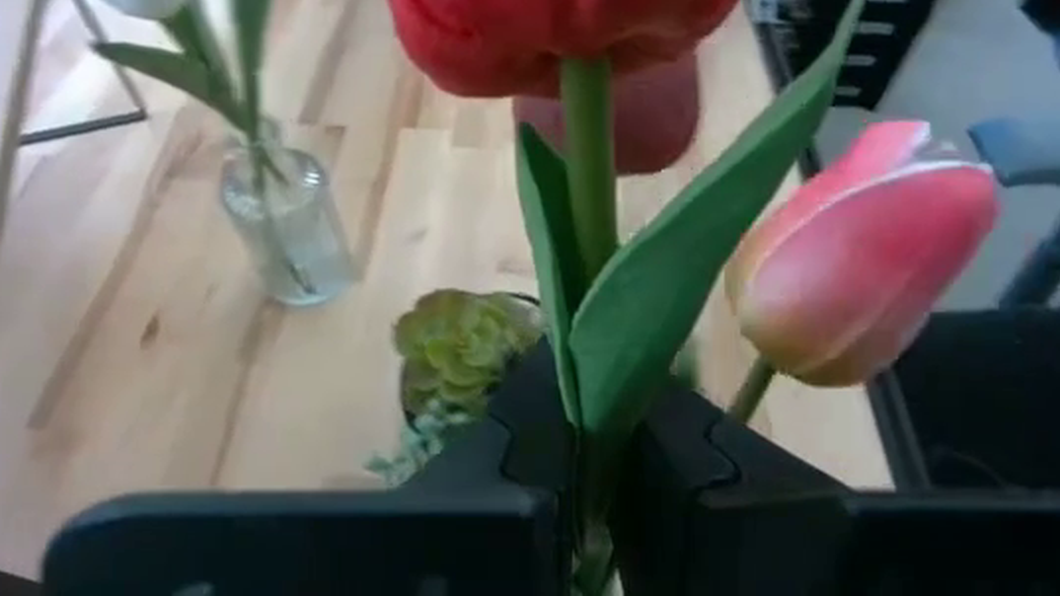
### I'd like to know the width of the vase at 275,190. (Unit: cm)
5.7cm.

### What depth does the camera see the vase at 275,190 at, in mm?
369mm.

